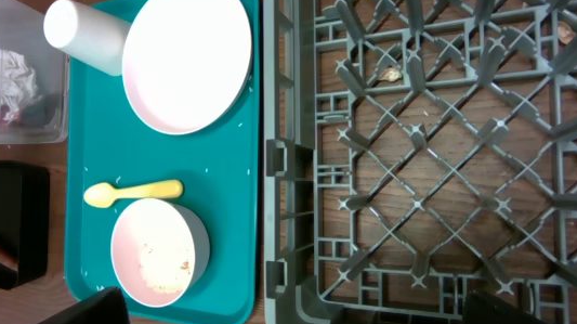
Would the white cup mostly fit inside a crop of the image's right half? No
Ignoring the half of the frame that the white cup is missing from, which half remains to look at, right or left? Left
